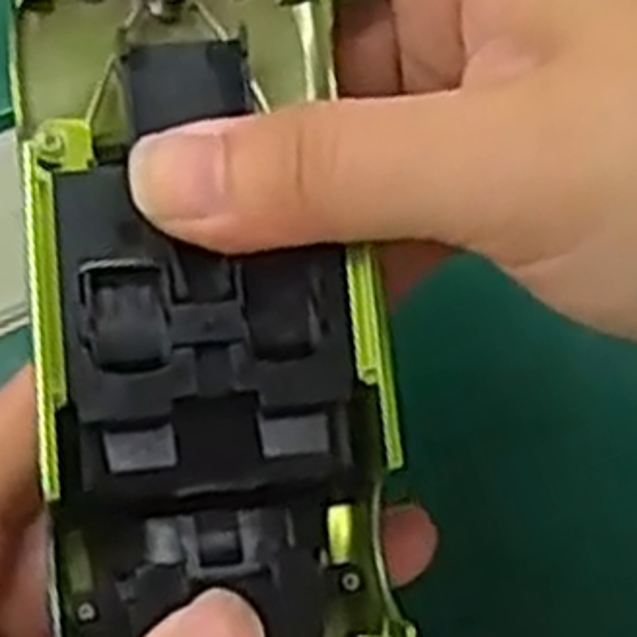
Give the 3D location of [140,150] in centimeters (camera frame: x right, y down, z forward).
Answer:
(-2.6, -2.5, 21.3)

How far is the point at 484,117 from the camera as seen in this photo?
19.8 cm

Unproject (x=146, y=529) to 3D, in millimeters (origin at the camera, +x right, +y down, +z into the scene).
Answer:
(-26, 32, 225)

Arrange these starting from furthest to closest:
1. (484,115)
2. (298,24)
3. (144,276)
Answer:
(298,24), (144,276), (484,115)

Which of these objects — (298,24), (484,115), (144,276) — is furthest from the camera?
(298,24)

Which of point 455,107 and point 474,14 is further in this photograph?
point 474,14

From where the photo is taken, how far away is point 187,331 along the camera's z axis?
0.219 metres

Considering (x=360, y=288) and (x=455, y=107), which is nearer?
(x=455, y=107)

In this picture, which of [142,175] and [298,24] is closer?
[142,175]

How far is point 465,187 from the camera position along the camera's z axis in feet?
0.655

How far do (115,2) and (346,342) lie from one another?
0.224ft

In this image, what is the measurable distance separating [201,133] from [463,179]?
0.040 meters

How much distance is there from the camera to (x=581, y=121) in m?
0.196

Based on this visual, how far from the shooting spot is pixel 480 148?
0.198 m

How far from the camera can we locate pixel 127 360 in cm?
21.7

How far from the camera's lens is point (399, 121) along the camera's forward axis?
20.1 cm

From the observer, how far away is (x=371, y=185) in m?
0.202

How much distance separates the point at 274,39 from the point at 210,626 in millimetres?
97

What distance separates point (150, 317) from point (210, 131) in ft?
0.096

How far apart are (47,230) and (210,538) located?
0.177 feet

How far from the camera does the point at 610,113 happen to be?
197 millimetres

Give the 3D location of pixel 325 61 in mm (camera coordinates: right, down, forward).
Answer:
(1, -43, 241)
